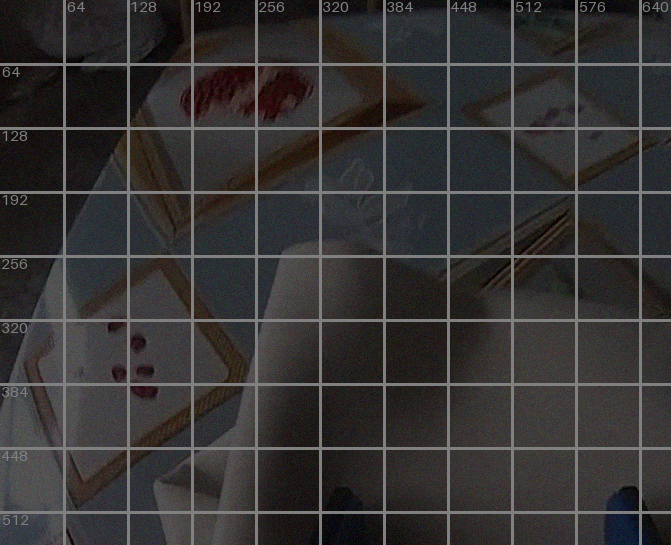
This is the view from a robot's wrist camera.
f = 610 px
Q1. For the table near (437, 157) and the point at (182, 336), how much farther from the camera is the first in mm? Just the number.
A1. 51

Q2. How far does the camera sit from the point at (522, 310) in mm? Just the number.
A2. 148

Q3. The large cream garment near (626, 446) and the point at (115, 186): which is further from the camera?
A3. point at (115, 186)

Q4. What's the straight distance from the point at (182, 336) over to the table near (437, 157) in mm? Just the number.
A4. 123

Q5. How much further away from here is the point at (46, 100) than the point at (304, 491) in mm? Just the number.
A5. 1019

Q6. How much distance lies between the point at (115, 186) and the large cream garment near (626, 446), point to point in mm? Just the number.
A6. 216

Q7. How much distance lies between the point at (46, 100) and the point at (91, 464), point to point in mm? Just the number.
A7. 1193

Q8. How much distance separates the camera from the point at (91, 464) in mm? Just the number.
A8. 165

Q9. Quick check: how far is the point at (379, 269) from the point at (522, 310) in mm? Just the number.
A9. 38

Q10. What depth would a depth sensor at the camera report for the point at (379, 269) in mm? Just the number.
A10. 152

